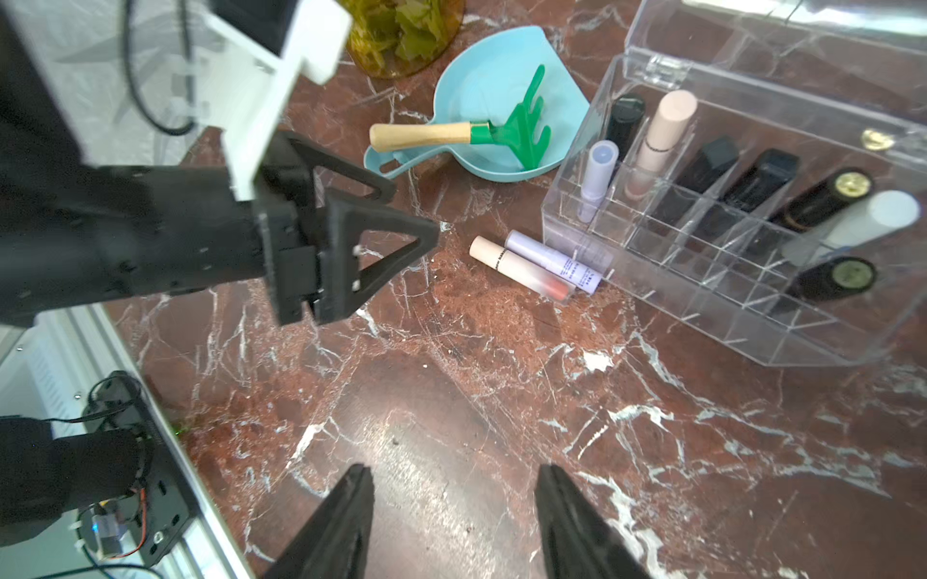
[request] For alignment with the organizer near <774, 65>, would you move the gripper left or right? Reply in plain English.
[reply] That's right.
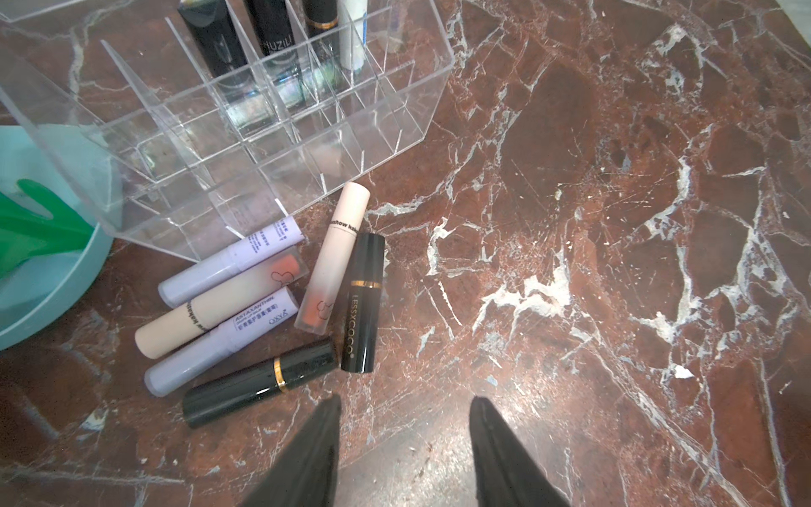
[request] For alignment with the black lipstick near <370, 245>, would you move the gripper left or right? Reply in plain English.
[reply] That's left.
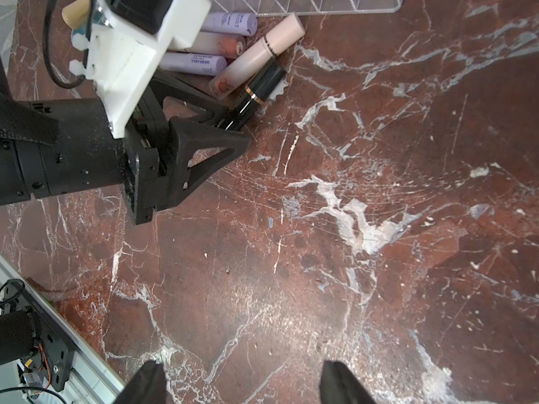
[request] For alignment with the wooden handle near <75, 10>, would you move the gripper left or right? Reply in plain English.
[reply] That's left.
